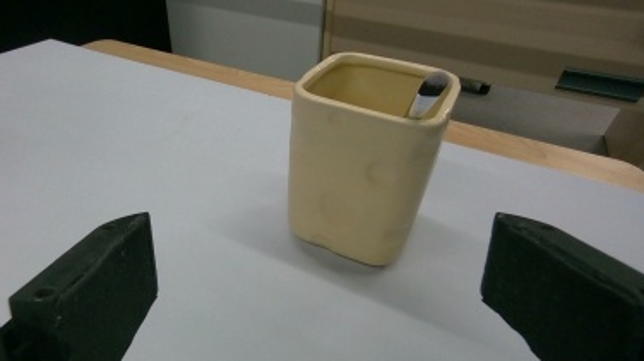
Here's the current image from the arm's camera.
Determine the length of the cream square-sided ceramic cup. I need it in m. 0.125
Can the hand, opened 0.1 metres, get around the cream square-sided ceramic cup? yes
